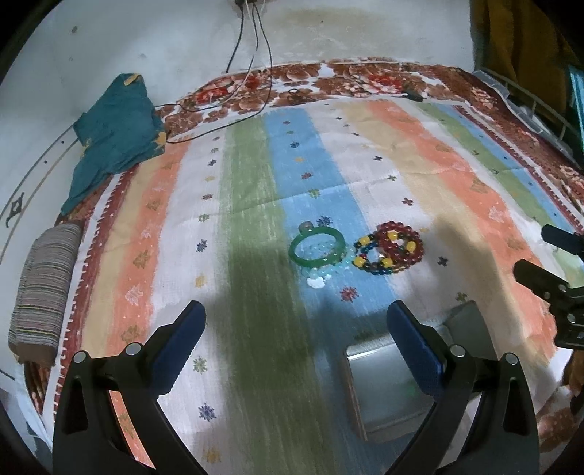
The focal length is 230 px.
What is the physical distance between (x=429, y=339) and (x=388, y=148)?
0.45 m

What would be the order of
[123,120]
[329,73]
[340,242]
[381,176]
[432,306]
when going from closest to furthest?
[432,306], [340,242], [381,176], [123,120], [329,73]

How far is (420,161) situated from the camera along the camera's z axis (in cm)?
38.6

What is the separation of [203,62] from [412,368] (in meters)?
1.06

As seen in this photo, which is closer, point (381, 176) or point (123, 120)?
point (381, 176)

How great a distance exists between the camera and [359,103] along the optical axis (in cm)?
58.6

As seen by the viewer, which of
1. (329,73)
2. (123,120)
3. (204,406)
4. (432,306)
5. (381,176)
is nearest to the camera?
(204,406)

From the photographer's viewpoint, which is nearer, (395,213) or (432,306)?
(432,306)

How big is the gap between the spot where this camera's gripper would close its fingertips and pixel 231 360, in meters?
0.15

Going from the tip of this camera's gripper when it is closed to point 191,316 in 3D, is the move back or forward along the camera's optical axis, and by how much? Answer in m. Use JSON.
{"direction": "back", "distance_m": 0.036}

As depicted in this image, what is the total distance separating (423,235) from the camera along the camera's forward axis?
289 mm

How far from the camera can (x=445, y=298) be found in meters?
0.23

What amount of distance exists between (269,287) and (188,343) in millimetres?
185

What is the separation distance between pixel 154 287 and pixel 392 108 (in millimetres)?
748

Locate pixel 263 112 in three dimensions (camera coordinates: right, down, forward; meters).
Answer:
(-0.099, -0.388, 0.597)

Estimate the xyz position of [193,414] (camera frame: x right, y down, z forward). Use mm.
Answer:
(-115, 194, 177)

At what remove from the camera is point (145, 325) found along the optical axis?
25.0 cm

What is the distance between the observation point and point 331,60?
0.71m

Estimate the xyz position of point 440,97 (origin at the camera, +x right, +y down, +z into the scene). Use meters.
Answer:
(0.581, -0.581, 0.626)

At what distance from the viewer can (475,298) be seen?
21.7 centimetres

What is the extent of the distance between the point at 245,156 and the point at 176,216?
0.647ft

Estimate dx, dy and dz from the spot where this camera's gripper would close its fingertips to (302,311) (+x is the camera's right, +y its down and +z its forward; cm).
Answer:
(0.7, 4.6, 11.8)

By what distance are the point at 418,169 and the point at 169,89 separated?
0.99 metres

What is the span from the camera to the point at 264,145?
47.5cm

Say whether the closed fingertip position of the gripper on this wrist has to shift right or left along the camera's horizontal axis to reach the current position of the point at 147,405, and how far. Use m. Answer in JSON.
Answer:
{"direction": "left", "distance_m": 0.046}

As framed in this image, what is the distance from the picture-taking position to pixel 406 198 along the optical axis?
0.33 m

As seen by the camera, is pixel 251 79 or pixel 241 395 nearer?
pixel 241 395
